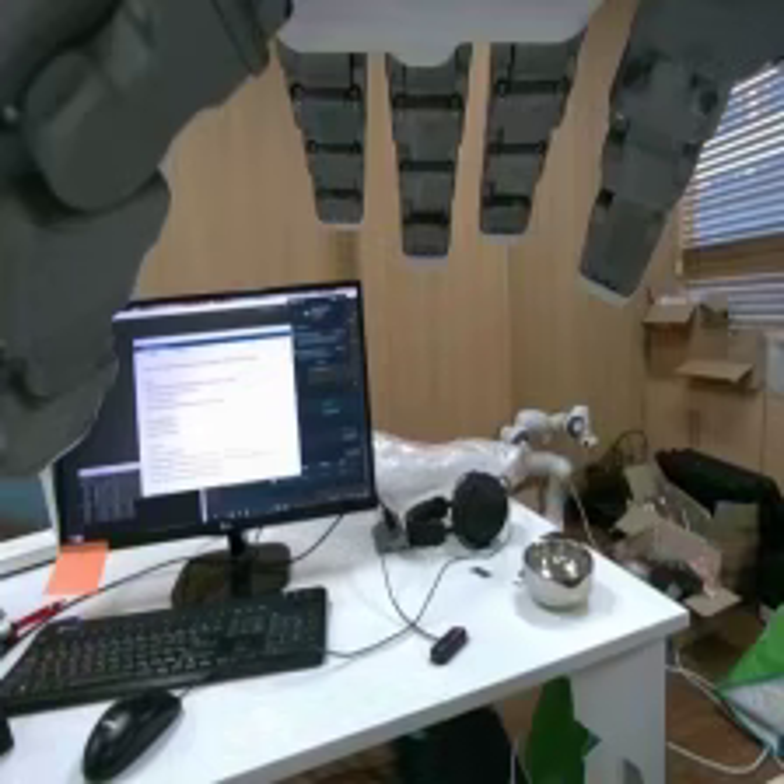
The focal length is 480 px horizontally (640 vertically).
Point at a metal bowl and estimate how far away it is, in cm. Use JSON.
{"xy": [558, 572], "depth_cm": 74.9}
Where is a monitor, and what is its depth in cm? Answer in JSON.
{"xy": [225, 414], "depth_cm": 85.9}
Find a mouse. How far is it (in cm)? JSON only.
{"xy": [127, 729], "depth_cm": 53.7}
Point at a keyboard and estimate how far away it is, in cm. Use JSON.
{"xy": [71, 663], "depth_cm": 67.6}
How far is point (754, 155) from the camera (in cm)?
256.6
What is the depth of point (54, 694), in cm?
62.4
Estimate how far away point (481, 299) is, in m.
2.67
